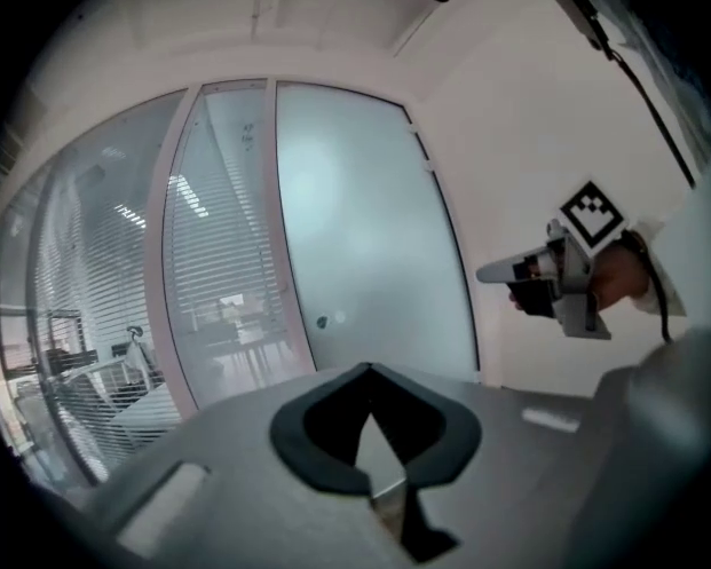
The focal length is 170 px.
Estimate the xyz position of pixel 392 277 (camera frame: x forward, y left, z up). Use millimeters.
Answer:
(682, -147, 27)

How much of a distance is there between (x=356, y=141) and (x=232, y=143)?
1.785 feet

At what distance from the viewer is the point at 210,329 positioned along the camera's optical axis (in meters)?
0.410

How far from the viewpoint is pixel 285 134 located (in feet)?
1.833

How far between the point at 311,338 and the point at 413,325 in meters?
0.419

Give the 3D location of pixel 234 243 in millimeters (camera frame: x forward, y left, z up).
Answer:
(456, 370, 123)

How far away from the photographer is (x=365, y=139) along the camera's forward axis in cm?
70.4

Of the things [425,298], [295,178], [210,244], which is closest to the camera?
[210,244]

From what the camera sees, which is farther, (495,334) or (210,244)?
(495,334)

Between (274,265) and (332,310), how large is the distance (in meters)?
0.241

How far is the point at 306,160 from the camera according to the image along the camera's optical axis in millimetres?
585

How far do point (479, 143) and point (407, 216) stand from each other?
17.05 inches

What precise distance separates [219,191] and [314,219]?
34.2 cm

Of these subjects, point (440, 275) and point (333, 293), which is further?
point (440, 275)

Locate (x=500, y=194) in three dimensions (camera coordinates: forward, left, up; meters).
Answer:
(0.452, -0.511, 0.316)

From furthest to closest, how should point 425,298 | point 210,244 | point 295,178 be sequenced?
point 425,298 → point 295,178 → point 210,244

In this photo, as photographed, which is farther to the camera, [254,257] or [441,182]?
[441,182]

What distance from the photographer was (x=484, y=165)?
0.470 meters

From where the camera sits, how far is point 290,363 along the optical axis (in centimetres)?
49.1

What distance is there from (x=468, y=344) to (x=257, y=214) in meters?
1.139

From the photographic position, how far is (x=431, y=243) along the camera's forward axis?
78.2 cm

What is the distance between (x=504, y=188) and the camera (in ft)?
1.403

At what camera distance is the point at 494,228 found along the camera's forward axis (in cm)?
53.8
